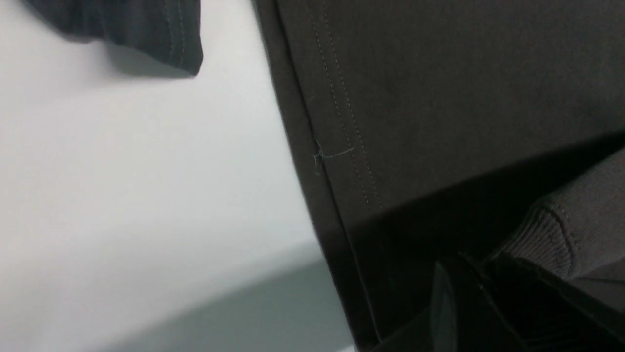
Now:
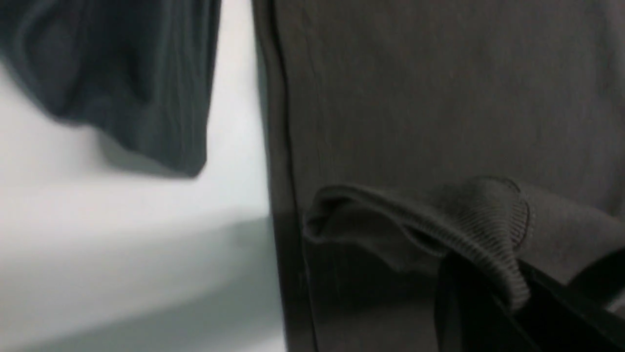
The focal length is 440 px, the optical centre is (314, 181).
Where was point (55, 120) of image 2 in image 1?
[65, 37]
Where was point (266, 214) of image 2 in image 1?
[272, 102]
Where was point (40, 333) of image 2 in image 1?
[89, 223]
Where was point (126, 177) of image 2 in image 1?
[135, 81]
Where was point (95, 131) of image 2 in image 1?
[103, 42]
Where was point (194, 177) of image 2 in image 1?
[195, 74]
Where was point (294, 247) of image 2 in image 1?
[305, 132]
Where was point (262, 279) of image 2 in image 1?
[278, 165]
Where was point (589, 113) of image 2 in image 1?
out of view
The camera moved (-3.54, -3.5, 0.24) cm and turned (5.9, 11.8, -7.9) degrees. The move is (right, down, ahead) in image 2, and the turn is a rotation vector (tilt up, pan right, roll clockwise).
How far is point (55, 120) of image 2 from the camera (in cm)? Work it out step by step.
In image 1: (65, 37)
Lens distortion: small
With the camera's turn undone = (65, 37) rotated by (-5.9, -11.8, 7.9) degrees = (-37, 26)
Disparity in y = 26 − 120 = -94 px
Pixels from centre = 26 − 181 = -155 px
Depth = (focal length × move down − pixels from centre × move ahead) / disparity = (440 × (-3.5) − (-155) × 0.24) / (-94) = (-1540 − (-37.2)) / (-94) = -1502.8 / (-94) = 16.0 cm
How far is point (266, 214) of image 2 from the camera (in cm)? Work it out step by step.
In image 1: (272, 102)
Lens distortion: small
With the camera's turn undone = (272, 102) rotated by (-5.9, -11.8, 7.9) degrees = (187, 134)
Disparity in y = 134 − 214 = -80 px
Pixels from centre = 134 − 181 = -47 px
Depth = (focal length × move down − pixels from centre × move ahead) / disparity = (440 × (-3.5) − (-47) × 0.24) / (-80) = (-1540 − (-11.28)) / (-80) = -1528.72 / (-80) = 19.1 cm
